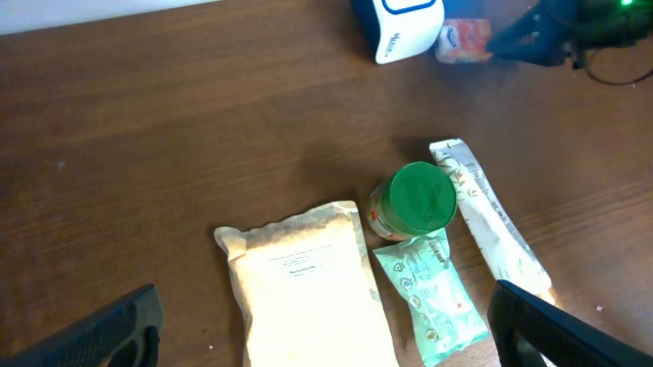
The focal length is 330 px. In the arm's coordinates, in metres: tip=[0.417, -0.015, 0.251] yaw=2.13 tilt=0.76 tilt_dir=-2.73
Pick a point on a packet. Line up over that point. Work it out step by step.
Packet: pixel (302, 276)
Spot straight below the gripper: (292, 289)
Offset right in the picture ≈ 0.010 m
Offset up in the picture ≈ 0.012 m
Picture right, in the arm's axes = (cos(yaw), sin(yaw)) = (cos(2.13), sin(2.13)) = (-0.531, 0.848)
Picture up, in the arm's axes = (-sin(yaw), cos(yaw)) = (-0.848, -0.531)
Move = offset right · picture right + offset up · picture up = 0.010 · (-0.531, 0.848) + 0.012 · (-0.848, -0.531) = (-0.015, 0.002) m
New position = tip + move = (0.417, -0.015) + (-0.015, 0.002) = (0.402, -0.013) m
Length of the move = √((-0.015)² + 0.002²) = 0.015 m
Already lined up (within 0.02 m)? 0.015 < 0.02, so yes
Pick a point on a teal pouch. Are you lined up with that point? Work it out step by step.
Teal pouch: pixel (450, 327)
Spot straight below the gripper: (292, 289)
Offset right in the picture ≈ 0.154 m
Offset up in the picture ≈ -0.035 m
Picture right, in the arm's axes = (cos(yaw), sin(yaw)) = (cos(2.13), sin(2.13)) = (-0.531, 0.848)
Picture up, in the arm's axes = (-sin(yaw), cos(yaw)) = (-0.848, -0.531)
Move = offset right · picture right + offset up · picture up = 0.154 · (-0.531, 0.848) + (-0.035) · (-0.848, -0.531) = (-0.052, 0.149) m
New position = tip + move = (0.417, -0.015) + (-0.052, 0.149) = (0.365, 0.134) m
Length of the move = √((-0.052)² + 0.149²) = 0.158 m
Lined up (within 0.02 m)? 0.158 ≥ 0.02, so no
